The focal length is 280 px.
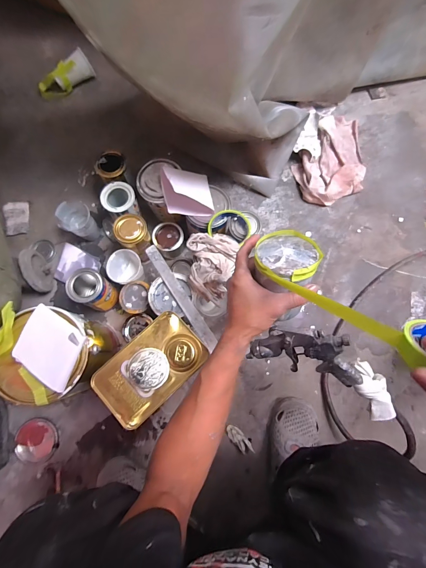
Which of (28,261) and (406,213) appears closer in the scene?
(28,261)

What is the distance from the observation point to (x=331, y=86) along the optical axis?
30.85 inches

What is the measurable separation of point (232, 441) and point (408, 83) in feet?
3.984

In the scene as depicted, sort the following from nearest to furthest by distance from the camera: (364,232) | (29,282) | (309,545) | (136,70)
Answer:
(309,545) → (136,70) → (29,282) → (364,232)

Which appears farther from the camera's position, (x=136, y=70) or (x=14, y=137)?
(x=14, y=137)

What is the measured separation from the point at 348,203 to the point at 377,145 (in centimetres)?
23.6

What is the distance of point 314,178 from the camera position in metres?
0.786

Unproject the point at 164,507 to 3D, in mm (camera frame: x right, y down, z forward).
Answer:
(-52, 240, 302)

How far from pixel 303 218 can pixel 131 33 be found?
0.572 m

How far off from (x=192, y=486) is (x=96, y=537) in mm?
116

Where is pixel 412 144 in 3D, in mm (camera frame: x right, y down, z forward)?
(611, -425, 859)

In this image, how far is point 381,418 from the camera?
43.0cm

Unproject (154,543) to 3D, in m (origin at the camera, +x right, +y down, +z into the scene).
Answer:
(-0.054, 0.238, 0.257)

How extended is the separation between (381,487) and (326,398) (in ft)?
1.396

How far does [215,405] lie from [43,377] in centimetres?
30.0

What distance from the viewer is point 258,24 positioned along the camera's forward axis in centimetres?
33.1

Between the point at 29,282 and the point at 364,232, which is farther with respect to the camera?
the point at 364,232

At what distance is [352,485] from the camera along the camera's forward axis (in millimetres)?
276

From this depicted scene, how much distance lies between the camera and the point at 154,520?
0.286 meters

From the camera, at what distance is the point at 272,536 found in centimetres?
32.0

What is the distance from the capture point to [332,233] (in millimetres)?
775

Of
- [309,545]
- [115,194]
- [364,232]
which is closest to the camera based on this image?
[309,545]

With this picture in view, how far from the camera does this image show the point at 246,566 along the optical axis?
0.853 ft
